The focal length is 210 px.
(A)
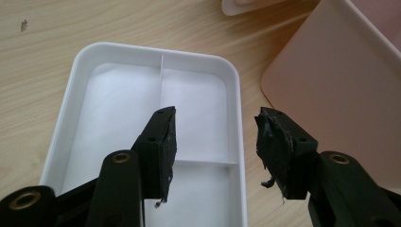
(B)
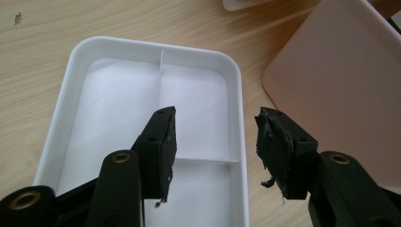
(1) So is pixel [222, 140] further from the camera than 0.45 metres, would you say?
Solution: No.
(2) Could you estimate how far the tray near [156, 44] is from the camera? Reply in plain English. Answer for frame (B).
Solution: Estimated at 0.201 metres.
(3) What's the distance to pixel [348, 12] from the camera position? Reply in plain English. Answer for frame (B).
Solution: About 0.123 metres.
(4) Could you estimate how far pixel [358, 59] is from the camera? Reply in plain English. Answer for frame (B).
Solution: 0.129 metres or so.
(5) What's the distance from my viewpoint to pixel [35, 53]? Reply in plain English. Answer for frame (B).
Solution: It's roughly 0.206 metres from the lens.
